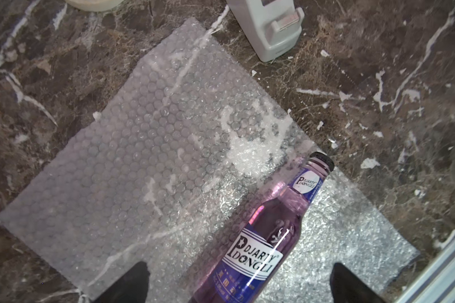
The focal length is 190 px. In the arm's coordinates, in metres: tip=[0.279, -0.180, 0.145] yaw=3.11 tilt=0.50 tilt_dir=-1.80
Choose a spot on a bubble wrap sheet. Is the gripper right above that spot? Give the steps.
Bubble wrap sheet: pixel (151, 188)
Spot straight below the gripper: (227, 212)
Error right in the image ~ -0.088 m
Error up in the image ~ 0.028 m
Image right, in the arm's axes = (cos(yaw), sin(yaw)) = (cos(3.11), sin(3.11)) = (-1.000, 0.032)
Image up, in the arm's axes = (-sin(yaw), cos(yaw)) = (-0.032, -1.000)
Move = error right * image right + error up * image up = -0.088 * (-1.000, 0.032) + 0.028 * (-0.032, -1.000) = (0.087, -0.031) m
New position = tip + move = (0.279, -0.180) + (0.087, -0.031) = (0.366, -0.211) m
Length of the move = sqrt(0.087**2 + (-0.031)**2) = 0.092 m
Lined up (within 0.02 m)? 0.092 >= 0.02, so no
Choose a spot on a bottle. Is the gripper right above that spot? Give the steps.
Bottle: pixel (221, 302)
Spot straight below the gripper: (227, 212)
Error right in the image ~ -0.008 m
Error up in the image ~ -0.069 m
Image right, in the arm's axes = (cos(yaw), sin(yaw)) = (cos(3.11), sin(3.11)) = (-1.000, 0.032)
Image up, in the arm's axes = (-sin(yaw), cos(yaw)) = (-0.032, -1.000)
Move = error right * image right + error up * image up = -0.008 * (-1.000, 0.032) + (-0.069) * (-0.032, -1.000) = (0.010, 0.069) m
New position = tip + move = (0.279, -0.180) + (0.010, 0.069) = (0.289, -0.111) m
Length of the move = sqrt(0.010**2 + 0.069**2) = 0.070 m
Lined up (within 0.02 m)? 0.070 >= 0.02, so no
